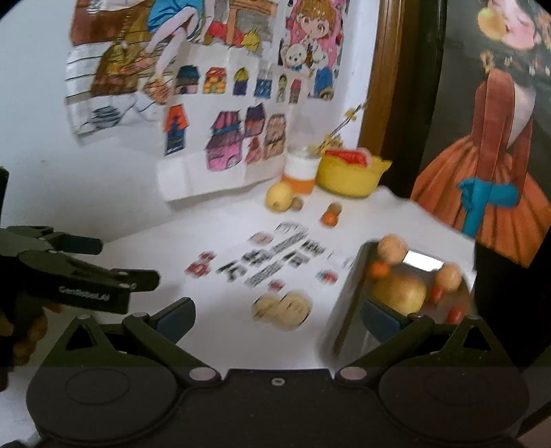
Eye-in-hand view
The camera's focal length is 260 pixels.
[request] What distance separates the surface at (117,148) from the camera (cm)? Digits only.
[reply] 30.0
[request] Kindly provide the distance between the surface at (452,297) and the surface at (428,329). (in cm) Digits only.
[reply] 35.4
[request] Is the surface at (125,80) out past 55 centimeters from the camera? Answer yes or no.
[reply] no
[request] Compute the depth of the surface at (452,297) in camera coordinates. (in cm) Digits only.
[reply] 33.7
